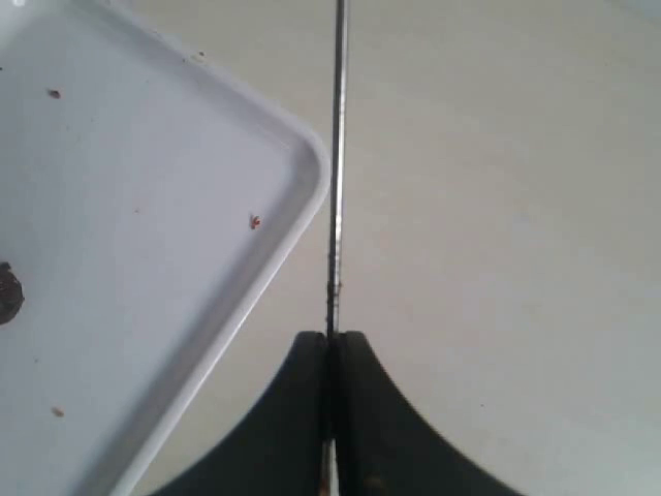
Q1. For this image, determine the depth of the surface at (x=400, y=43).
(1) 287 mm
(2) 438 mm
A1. 1

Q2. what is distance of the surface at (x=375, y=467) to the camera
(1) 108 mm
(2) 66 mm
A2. 2

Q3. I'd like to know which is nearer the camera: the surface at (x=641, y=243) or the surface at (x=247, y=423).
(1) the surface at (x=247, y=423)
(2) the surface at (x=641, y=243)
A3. 1

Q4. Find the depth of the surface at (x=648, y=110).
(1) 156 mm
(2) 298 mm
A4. 2

